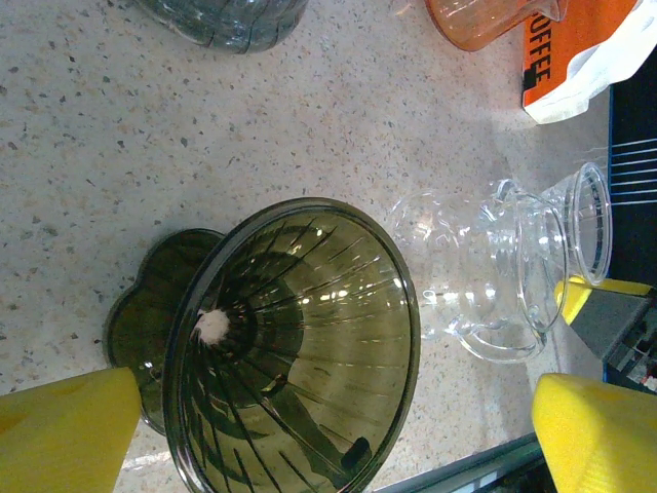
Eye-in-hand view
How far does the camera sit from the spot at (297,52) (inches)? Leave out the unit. 9.1
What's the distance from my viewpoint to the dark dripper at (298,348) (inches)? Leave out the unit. 7.3
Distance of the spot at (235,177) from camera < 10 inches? yes
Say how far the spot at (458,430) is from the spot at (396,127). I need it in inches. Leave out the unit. 10.2
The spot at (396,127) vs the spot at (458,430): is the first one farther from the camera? no
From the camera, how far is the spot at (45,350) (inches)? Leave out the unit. 5.8
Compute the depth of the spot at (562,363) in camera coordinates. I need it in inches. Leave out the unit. 20.3
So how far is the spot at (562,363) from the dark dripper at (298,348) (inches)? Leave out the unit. 18.6
